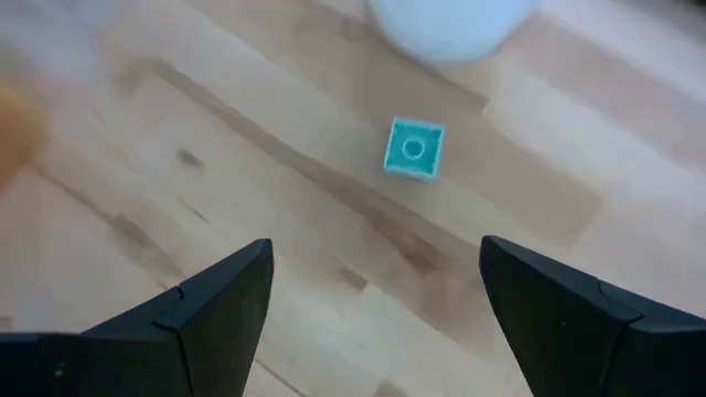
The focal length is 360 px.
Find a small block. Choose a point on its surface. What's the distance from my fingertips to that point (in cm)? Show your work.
Where the fingertips would meet: pixel (385, 258), depth ≈ 10.9 cm
Small block: pixel (416, 148), depth ≈ 22.4 cm
Ahead = object depth − fingertip depth = 22.4 − 10.9 = 11.5 cm
Right of the fingertips ≈ 3.0 cm
Down from the fingertips ≈ -4.9 cm
Straight-line distance = √(ahead² + right² + down²) = √(11.5² + 3.0² + (-4.9)²) = 12.9 cm
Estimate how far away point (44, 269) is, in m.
0.26
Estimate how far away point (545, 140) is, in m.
0.24
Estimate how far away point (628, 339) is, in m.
0.06
